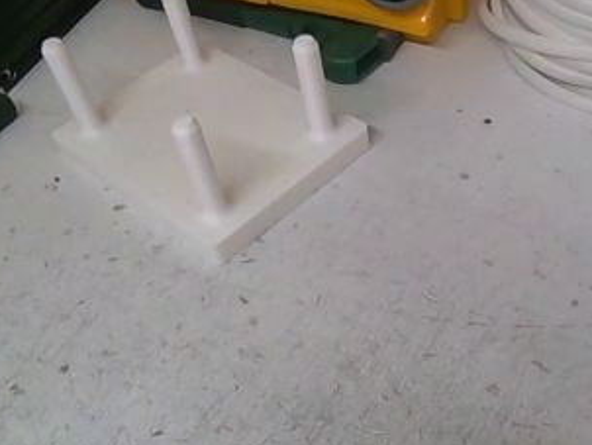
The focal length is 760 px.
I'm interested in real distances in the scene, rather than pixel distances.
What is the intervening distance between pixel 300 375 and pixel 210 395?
41 millimetres

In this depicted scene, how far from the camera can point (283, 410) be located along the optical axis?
0.332m

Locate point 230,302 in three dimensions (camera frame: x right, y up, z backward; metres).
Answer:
(-0.031, -0.040, -0.380)

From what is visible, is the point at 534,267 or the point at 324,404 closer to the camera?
the point at 324,404

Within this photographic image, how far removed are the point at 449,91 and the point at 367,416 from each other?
22.7cm

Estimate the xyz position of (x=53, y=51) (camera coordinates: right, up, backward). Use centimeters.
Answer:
(-12.9, 9.1, -43.3)

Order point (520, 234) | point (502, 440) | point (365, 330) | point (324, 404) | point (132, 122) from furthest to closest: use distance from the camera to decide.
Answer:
point (132, 122) → point (520, 234) → point (365, 330) → point (324, 404) → point (502, 440)

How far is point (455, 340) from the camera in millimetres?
341

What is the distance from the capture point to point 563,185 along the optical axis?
39.5 centimetres

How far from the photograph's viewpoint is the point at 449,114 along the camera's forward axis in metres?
0.450

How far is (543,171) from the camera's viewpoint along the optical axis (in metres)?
0.405

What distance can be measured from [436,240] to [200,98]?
18.0 cm

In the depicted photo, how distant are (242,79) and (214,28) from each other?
90mm

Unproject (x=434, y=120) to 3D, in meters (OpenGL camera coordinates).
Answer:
(0.082, 0.060, -0.449)

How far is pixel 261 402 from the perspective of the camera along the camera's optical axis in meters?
0.338

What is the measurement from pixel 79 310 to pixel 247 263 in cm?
8.7

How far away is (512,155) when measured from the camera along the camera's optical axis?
41.7 cm

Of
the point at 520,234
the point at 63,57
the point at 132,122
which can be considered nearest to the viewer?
the point at 520,234

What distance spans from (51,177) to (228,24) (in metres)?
0.173

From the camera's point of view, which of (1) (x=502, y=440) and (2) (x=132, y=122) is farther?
(2) (x=132, y=122)

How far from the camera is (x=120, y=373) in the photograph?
14.27 inches

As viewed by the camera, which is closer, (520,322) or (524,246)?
(520,322)

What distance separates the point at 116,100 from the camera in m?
0.492
